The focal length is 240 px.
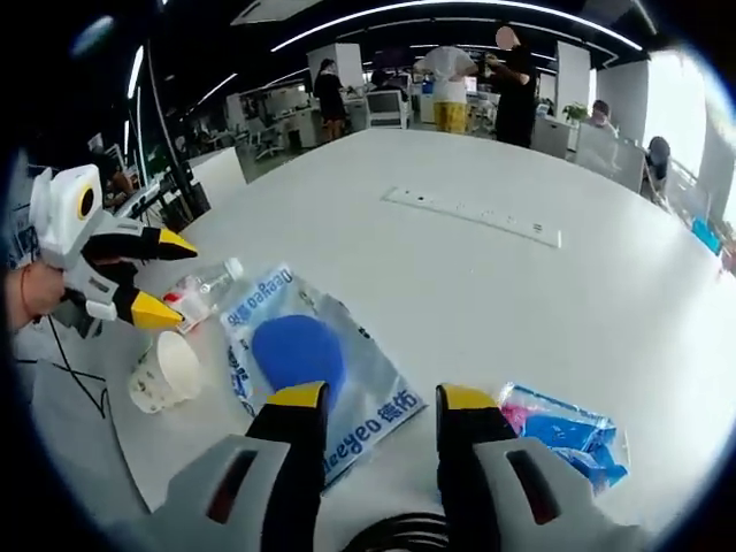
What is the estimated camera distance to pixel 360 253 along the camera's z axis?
0.30 m

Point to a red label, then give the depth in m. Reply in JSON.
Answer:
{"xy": [186, 304], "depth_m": 0.212}

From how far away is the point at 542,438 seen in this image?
12.0 cm

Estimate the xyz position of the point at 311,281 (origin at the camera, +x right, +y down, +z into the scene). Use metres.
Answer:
(-0.080, 0.002, 0.278)

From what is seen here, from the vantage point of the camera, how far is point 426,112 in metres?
4.12

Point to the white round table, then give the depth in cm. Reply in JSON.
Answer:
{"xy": [482, 299], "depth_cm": 23.3}

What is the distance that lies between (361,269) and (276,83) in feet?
19.51

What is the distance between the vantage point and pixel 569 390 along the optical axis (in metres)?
0.15

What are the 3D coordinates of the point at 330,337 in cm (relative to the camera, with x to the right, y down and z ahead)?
(-4.3, 5.1, 20.6)

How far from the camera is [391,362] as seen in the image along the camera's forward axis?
0.601ft

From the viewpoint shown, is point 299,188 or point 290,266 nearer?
point 290,266

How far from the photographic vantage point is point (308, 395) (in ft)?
0.30

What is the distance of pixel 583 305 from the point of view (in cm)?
20.5

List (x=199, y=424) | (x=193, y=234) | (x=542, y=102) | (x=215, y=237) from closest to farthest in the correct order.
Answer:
(x=199, y=424)
(x=215, y=237)
(x=193, y=234)
(x=542, y=102)

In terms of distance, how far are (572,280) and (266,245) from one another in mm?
434

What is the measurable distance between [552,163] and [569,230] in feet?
1.39

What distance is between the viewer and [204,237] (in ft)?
1.33

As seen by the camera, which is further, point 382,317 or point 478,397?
point 382,317

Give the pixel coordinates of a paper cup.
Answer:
(167, 370)

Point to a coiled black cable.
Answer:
(391, 531)

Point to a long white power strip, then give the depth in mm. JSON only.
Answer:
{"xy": [472, 215], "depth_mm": 344}

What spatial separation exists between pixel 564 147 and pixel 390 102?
6.733 ft
